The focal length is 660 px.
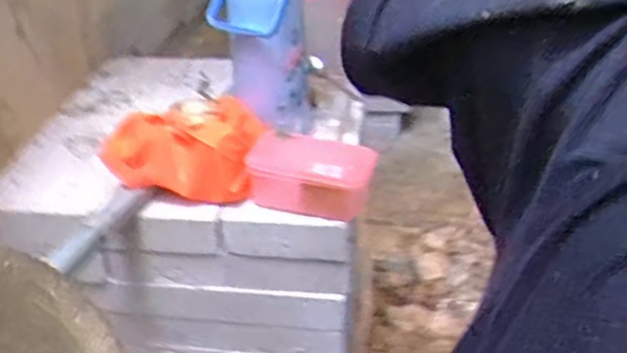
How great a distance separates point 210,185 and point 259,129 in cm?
12.0

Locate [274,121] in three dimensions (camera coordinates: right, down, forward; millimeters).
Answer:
(-66, -93, 1107)

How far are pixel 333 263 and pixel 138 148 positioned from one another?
34.1cm

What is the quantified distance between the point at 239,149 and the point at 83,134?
39.3 cm

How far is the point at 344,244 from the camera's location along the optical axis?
99.2cm

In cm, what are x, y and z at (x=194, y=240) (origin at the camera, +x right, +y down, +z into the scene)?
(-18.4, 9.8, 101.6)

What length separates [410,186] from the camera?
2296 mm

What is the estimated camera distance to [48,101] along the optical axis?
2273 millimetres

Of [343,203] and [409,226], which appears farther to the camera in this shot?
[409,226]

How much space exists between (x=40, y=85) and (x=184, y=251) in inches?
58.25

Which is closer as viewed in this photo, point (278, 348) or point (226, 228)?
point (226, 228)

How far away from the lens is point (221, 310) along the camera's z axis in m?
1.09

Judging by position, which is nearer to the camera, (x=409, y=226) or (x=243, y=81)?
(x=243, y=81)

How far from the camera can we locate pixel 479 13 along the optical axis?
0.790ft

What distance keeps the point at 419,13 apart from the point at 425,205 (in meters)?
2.04

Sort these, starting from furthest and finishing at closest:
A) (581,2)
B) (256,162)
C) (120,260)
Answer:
(120,260)
(256,162)
(581,2)

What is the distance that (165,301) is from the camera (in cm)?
109.7

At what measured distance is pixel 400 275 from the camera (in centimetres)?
205.0

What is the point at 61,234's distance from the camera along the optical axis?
103.9 cm

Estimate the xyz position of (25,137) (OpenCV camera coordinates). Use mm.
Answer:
(-958, -131, 2199)

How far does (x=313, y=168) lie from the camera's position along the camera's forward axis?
3.097ft

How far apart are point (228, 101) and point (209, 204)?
170 millimetres

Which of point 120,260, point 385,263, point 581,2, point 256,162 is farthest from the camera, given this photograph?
point 385,263
